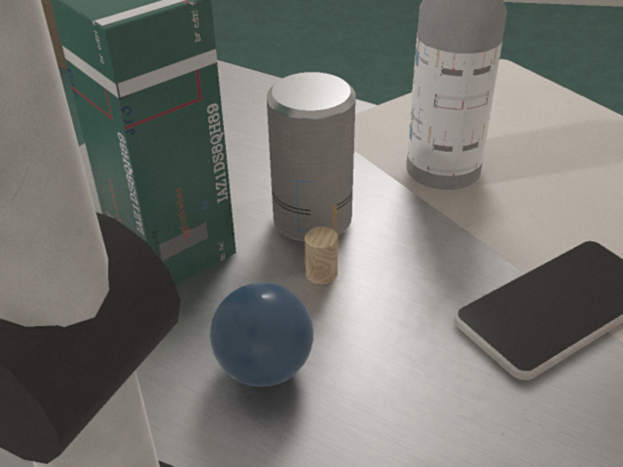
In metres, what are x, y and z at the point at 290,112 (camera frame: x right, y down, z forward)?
(-0.015, -0.086, 0.523)

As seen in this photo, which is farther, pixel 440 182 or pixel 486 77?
pixel 440 182

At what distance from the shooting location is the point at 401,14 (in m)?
3.16

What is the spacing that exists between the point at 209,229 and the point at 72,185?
1.061ft

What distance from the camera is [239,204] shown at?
2.093ft

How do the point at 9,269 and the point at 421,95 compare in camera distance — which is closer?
the point at 9,269

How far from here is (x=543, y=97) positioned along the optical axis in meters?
0.78

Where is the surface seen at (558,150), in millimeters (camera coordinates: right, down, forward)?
(234, -79, 698)

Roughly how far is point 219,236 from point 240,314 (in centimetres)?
13.0

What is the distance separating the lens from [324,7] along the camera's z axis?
3.23m

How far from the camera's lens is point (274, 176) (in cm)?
57.4

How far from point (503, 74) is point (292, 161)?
37.6 cm

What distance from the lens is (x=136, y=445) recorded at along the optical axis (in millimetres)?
311

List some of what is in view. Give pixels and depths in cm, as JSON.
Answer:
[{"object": "can", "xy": [311, 153], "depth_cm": 53.8}, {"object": "ball", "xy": [261, 334], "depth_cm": 44.2}]

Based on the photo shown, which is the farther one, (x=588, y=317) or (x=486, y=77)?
(x=486, y=77)

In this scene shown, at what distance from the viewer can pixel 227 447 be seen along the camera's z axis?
44.8 centimetres

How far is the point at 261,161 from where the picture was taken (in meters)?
0.69

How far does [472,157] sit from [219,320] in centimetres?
29.1
